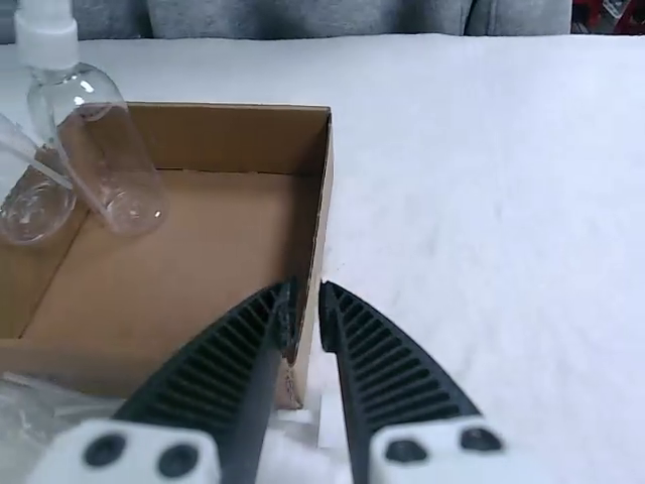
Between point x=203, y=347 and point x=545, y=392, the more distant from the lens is point x=545, y=392.
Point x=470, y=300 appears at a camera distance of 28 cm.
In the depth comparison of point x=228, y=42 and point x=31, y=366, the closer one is point x=31, y=366.
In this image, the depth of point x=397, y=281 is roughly 29 cm.
